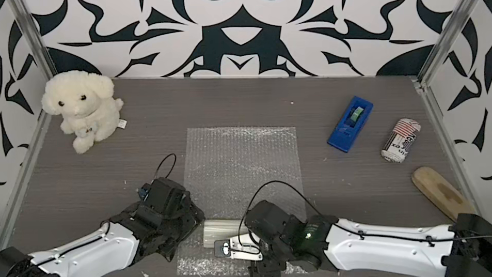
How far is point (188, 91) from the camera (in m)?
1.26
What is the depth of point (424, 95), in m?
1.24
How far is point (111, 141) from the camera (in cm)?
108.2
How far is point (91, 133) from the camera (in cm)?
103.2
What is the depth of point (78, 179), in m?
1.04
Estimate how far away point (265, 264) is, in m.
0.76
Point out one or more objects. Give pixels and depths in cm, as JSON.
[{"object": "flag print soda can", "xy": [397, 145], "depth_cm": 102.9}, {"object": "white plush toy dog", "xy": [86, 103], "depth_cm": 94.4}, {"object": "blue tape dispenser", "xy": [350, 124], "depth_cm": 105.5}]
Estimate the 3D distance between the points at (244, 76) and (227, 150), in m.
0.31
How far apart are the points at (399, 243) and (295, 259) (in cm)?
17.4
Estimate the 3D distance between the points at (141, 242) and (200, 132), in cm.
49.4
